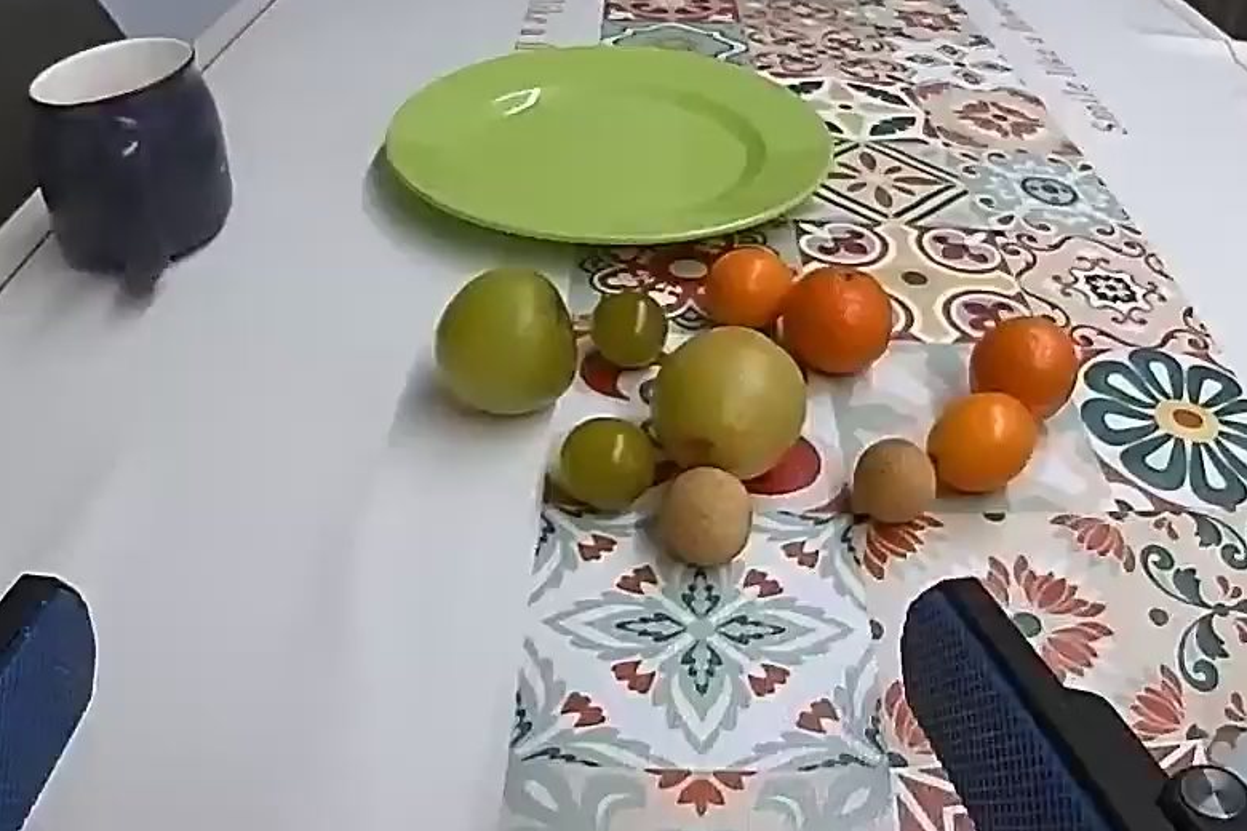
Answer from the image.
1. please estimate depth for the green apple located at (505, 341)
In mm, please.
Approx. 314 mm
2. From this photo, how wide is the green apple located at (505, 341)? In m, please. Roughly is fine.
Approx. 0.05 m
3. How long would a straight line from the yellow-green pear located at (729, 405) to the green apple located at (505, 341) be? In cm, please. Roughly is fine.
Approx. 7 cm
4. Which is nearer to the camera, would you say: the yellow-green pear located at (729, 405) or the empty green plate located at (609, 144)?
The yellow-green pear
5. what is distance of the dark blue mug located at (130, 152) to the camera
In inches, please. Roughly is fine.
Approx. 15 in
